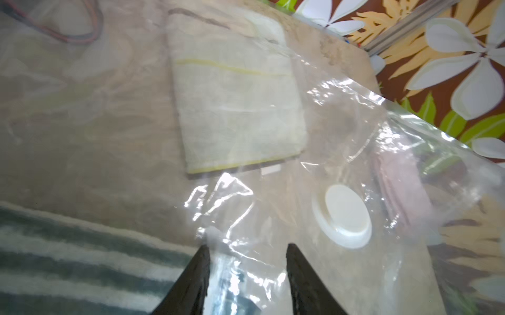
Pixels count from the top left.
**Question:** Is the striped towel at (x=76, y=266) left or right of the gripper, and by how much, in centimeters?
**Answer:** From here, 12.6 cm left.

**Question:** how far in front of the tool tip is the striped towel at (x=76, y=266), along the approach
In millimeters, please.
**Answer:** Still 17 mm.

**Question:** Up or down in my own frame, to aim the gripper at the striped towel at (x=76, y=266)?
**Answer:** You'd move down.

